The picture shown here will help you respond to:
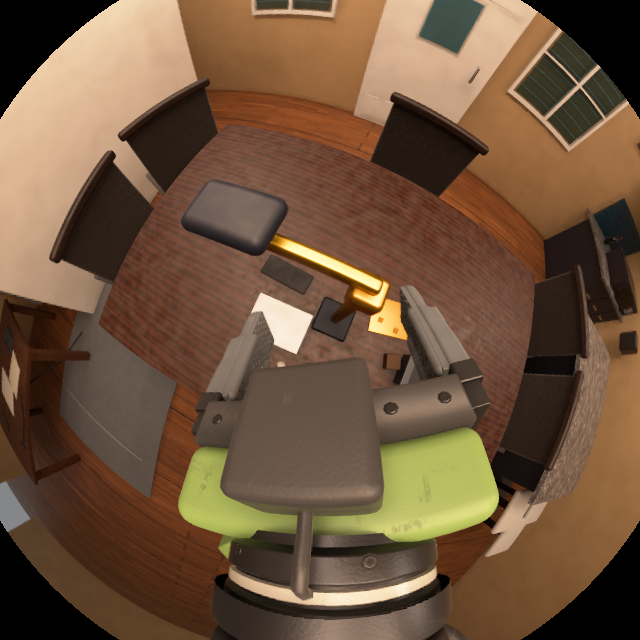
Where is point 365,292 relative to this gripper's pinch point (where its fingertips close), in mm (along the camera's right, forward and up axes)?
(56, 163, 36)

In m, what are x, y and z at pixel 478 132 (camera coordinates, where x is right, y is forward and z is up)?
(1.585, 1.318, 1.875)

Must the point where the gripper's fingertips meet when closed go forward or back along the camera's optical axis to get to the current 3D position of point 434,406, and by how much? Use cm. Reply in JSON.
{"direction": "back", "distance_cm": 9.8}

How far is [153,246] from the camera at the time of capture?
0.667 m

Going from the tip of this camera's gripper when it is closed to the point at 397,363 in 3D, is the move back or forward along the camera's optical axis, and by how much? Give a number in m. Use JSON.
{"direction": "forward", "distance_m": 0.507}

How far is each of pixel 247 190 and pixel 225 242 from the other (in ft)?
0.254

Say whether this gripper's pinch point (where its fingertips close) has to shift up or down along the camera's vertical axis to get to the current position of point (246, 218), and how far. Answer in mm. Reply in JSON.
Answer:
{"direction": "up", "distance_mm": 121}

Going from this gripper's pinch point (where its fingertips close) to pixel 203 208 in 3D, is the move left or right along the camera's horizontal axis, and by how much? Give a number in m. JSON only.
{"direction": "left", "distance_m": 0.161}

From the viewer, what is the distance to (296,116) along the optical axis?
1.690 m

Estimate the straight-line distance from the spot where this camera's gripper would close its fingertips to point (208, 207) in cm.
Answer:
22.9

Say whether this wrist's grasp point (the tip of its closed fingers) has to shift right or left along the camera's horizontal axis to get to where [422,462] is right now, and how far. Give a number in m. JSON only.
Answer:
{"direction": "right", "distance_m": 0.017}

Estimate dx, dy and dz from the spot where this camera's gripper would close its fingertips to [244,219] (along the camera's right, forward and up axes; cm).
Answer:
(-10.1, 9.2, 12.0)

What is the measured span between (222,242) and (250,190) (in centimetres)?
7.9

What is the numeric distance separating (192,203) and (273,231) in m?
0.126

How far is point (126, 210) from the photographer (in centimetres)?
68.3

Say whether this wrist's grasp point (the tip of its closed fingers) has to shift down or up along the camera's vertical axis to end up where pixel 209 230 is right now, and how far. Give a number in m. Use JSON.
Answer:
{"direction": "up", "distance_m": 0.109}

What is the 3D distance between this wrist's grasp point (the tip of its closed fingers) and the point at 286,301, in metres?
0.547

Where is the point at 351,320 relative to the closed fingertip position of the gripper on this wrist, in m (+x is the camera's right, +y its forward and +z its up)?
(0.087, 0.531, -0.005)

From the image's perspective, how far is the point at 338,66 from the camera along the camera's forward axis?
1.226m

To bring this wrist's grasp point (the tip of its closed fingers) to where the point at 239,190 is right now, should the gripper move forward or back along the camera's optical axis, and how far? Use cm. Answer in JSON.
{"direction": "forward", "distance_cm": 9.6}
